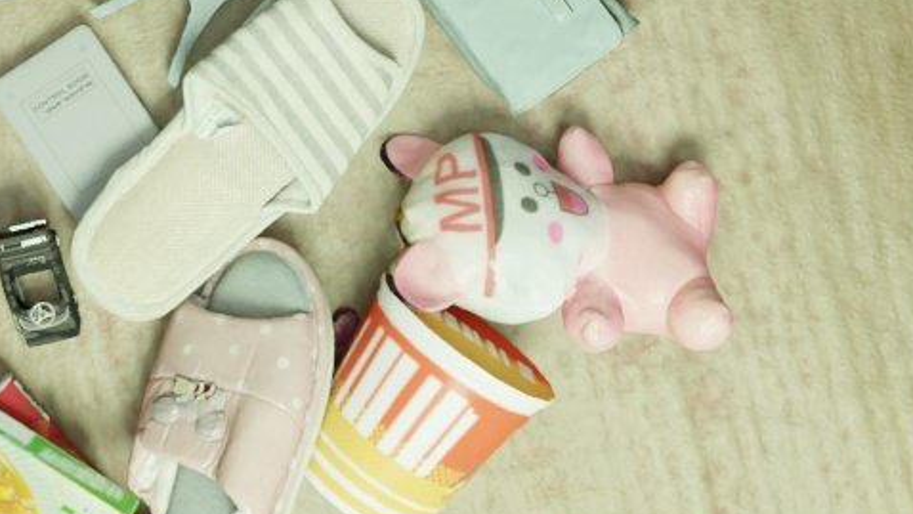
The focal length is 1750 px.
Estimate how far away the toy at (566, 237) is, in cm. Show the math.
Edges: (399, 228), (715, 222)
Physical size: about 19.1 cm
Size in pixels = sqrt((715 - 399)^2 + (228 - 222)^2) = 316 px
Depth = focal length * physical size / size in pixels = 1750 * 19.1 / 316 = 105.8 cm
